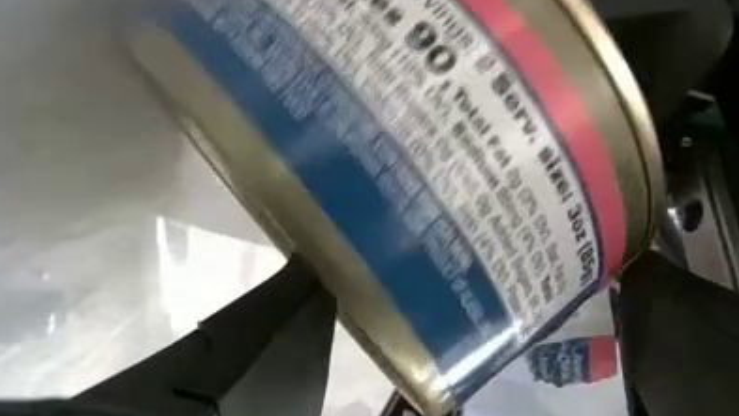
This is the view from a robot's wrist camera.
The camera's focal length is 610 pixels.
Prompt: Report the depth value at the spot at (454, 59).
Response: 7.6 centimeters

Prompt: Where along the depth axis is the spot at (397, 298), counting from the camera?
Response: 8.0 centimeters

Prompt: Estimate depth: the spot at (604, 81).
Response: 7.9 centimeters

